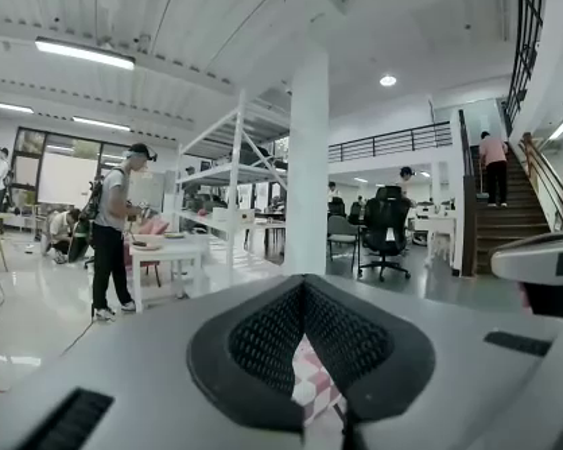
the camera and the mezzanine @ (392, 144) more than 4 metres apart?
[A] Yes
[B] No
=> [A]
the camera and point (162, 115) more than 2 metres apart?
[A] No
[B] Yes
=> [B]
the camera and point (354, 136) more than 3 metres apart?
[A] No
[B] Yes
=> [B]
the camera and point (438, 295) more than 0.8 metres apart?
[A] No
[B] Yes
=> [B]
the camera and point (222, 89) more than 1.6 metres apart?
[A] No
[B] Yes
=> [B]
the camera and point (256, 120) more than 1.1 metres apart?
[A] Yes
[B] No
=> [A]
